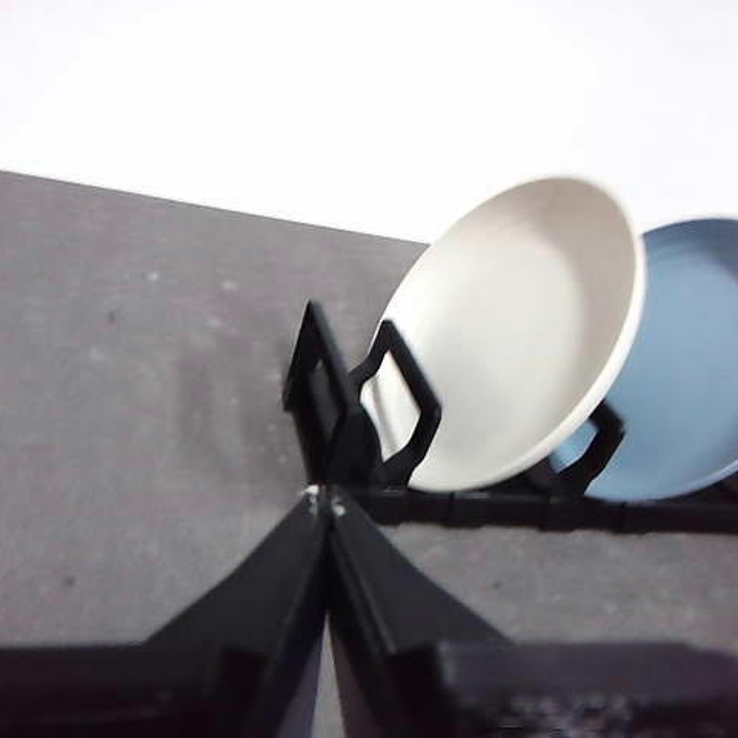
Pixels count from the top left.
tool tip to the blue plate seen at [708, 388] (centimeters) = 38.2
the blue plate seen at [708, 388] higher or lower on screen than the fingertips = higher
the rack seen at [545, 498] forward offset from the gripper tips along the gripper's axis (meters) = 0.263
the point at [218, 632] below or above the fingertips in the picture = below
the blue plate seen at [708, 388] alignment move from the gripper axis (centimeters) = 23.1 to the right / 8.9 down
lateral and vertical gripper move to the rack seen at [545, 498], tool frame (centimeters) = 13.1 to the right / 15.0 down
